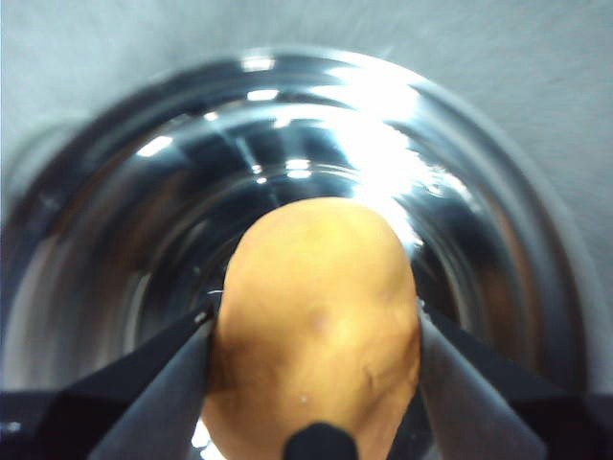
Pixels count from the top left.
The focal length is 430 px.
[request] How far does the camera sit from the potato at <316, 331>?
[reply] 96 mm.
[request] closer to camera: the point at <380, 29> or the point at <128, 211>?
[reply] The point at <128, 211>.
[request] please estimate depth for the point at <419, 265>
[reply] 232 mm.
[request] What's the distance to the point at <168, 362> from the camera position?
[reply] 92 mm.
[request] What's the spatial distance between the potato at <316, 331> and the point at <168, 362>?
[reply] 32 mm.
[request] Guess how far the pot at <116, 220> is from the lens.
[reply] 217 mm.
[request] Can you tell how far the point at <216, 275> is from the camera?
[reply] 263 mm.
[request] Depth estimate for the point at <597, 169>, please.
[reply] 299 mm.
